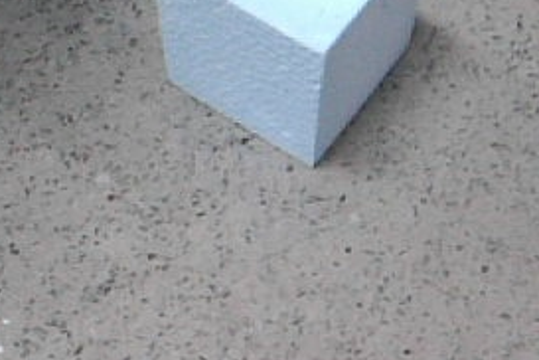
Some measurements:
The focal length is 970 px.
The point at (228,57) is 0.034 metres above the tabletop.
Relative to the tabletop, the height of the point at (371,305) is 0.000 metres.
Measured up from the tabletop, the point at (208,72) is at 0.019 metres.
